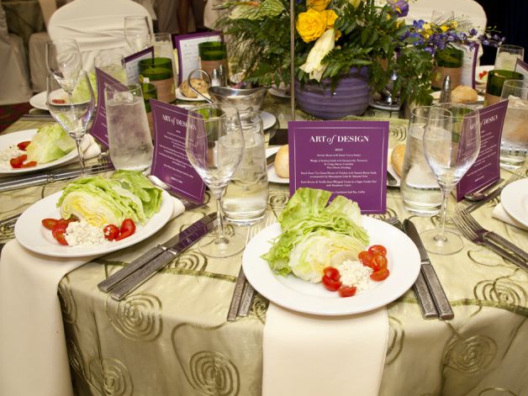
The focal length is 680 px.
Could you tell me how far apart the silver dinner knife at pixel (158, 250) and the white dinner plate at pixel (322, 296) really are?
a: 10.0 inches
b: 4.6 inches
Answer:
a
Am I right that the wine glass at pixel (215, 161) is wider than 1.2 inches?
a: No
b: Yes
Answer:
b
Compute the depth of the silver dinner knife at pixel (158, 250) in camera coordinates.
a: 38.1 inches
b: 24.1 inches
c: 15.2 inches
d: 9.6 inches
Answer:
a
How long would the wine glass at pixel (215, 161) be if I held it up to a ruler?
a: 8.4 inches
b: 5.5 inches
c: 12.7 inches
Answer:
a
